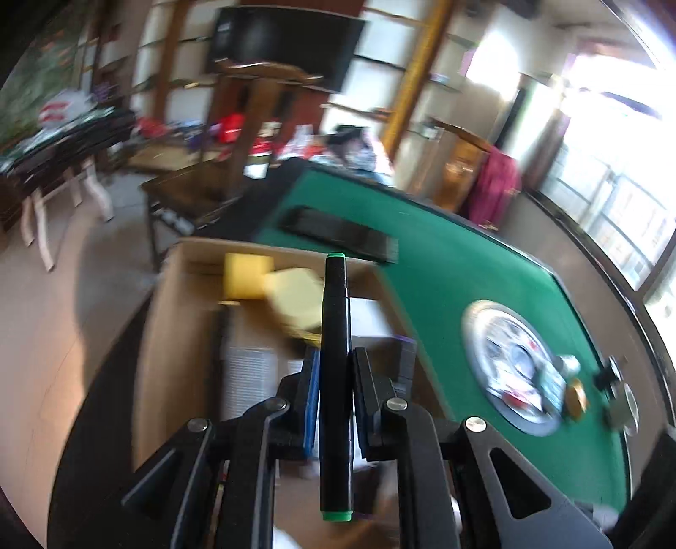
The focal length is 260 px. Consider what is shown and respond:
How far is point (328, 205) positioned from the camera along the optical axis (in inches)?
17.31

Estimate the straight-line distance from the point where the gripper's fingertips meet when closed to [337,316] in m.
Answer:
0.019

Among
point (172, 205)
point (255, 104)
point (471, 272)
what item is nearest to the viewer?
point (471, 272)

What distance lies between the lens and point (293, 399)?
3.40 inches

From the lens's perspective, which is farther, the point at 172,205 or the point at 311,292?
the point at 172,205

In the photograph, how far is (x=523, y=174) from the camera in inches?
59.99

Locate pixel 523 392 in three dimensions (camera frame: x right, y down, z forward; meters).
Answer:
(0.243, 0.139, 0.251)

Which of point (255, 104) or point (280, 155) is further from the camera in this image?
point (280, 155)

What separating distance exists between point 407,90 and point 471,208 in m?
1.188

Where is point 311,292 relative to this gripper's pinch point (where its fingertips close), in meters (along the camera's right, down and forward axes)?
(-0.020, -0.028, 0.095)

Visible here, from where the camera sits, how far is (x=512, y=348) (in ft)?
1.011

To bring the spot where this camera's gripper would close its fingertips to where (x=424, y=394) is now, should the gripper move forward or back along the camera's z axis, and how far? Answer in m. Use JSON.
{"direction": "forward", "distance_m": 0.062}

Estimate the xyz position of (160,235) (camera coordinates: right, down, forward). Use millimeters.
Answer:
(-1002, -289, 1230)

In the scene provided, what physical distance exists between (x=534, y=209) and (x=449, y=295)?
1778 mm

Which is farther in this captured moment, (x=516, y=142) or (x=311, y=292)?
(x=516, y=142)

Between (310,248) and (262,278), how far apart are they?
12.9 centimetres

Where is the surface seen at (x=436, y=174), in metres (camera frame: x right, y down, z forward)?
(0.519, -0.572, 1.182)

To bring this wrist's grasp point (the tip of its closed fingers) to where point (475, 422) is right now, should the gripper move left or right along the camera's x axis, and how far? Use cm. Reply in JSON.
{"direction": "right", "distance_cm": 4.5}

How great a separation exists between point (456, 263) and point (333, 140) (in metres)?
1.642

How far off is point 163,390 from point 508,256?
73.1cm

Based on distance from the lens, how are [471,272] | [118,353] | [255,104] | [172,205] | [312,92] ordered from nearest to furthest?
[118,353], [471,272], [255,104], [172,205], [312,92]

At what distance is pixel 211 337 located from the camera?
0.191 meters

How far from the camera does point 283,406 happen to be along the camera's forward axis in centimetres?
8.0

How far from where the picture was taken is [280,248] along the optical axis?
0.242 meters

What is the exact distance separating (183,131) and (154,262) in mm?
1435

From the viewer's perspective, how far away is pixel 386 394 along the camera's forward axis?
0.091 metres

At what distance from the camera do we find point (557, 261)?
3.938 feet
